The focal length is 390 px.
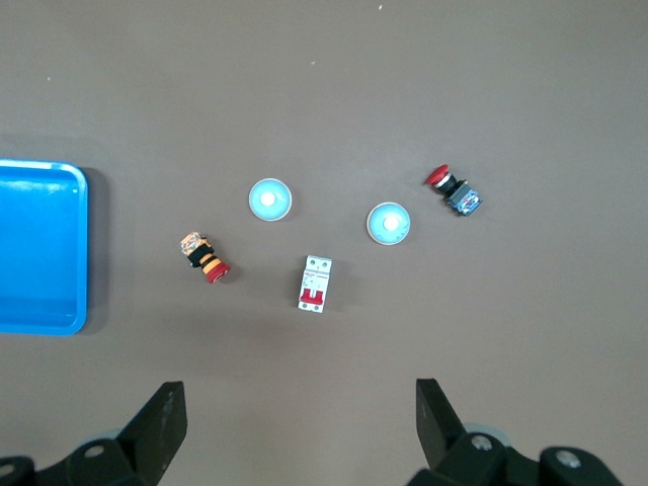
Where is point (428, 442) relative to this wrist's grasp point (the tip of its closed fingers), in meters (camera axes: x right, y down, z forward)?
(0.046, 0.008, -0.032)

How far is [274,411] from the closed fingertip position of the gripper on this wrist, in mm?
514

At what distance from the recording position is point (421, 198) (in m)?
0.59

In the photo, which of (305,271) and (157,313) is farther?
(157,313)

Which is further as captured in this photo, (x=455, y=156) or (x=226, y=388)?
(x=226, y=388)

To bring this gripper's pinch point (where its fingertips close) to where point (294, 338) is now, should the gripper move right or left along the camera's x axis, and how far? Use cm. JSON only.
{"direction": "left", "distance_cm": 4.0}

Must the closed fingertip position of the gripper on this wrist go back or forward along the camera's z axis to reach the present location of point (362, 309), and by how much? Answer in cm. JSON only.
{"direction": "forward", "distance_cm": 44.7}

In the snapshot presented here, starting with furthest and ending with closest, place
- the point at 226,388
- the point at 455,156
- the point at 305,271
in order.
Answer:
the point at 226,388
the point at 455,156
the point at 305,271

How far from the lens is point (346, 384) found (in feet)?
2.04

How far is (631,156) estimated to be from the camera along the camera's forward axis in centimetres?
58.1

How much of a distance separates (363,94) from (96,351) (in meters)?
0.58

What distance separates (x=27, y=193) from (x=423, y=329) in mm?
653

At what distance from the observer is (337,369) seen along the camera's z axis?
0.62 m

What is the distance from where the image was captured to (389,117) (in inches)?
23.11

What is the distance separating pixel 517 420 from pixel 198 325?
530 mm

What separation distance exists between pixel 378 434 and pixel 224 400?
0.833 feet

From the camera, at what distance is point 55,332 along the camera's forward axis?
59.5cm

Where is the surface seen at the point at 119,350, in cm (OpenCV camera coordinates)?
(-33.2, 17.1, 62.6)

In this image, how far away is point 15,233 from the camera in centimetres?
61.0

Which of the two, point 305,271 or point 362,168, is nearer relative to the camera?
point 305,271

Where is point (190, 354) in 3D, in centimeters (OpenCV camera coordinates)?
(-21.6, 17.6, 62.3)

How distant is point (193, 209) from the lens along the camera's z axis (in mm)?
604

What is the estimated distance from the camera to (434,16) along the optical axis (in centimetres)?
57.3

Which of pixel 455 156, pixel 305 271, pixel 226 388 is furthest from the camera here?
pixel 226 388

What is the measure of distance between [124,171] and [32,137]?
151mm

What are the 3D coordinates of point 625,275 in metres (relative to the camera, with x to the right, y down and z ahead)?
(0.459, 0.048, 0.596)

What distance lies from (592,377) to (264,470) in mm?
545
